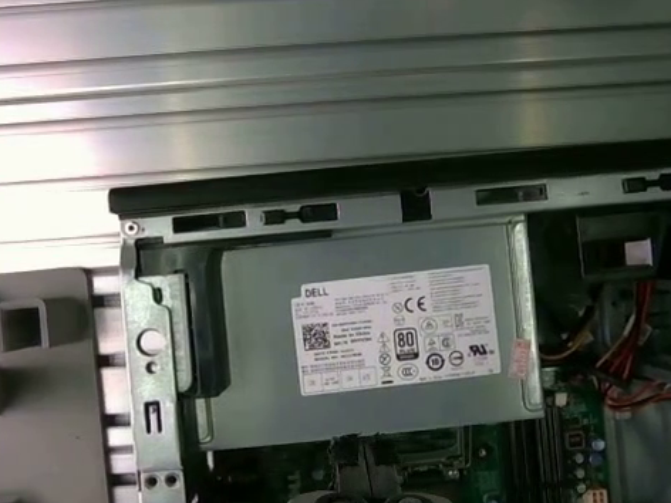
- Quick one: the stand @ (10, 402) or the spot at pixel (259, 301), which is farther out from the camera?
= stand @ (10, 402)
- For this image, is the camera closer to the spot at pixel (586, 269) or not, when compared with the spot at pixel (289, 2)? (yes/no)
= yes
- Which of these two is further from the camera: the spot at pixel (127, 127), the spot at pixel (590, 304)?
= spot at pixel (127, 127)
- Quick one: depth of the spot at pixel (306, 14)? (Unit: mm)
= 377
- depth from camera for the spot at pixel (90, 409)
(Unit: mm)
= 357
